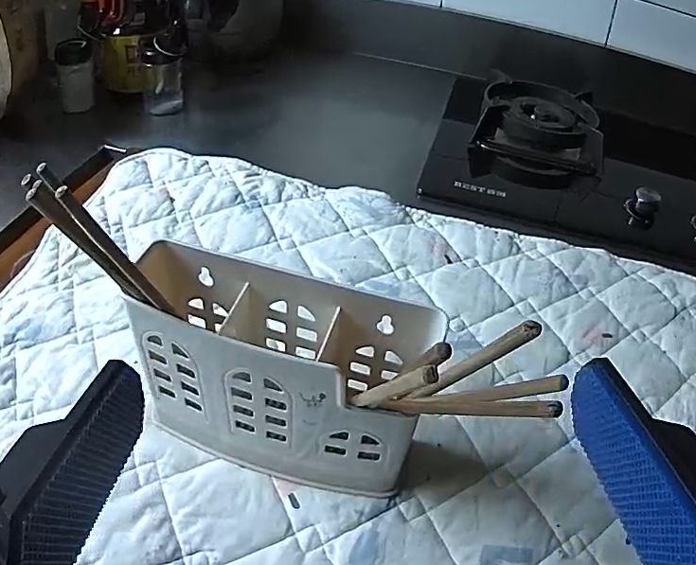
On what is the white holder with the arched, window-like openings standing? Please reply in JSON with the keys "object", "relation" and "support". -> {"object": "white holder", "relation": "on", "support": "white quilted cloth"}
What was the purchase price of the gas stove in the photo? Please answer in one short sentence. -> The photo does not show what the stove cost, so I cannot tell.
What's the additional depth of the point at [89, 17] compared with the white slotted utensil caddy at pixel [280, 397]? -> The point at [89, 17] is 469 mm farther back.
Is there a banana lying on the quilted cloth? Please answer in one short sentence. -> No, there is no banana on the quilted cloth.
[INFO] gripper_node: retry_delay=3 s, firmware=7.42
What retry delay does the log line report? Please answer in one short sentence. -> The log line reports a retry delay of 3 s.
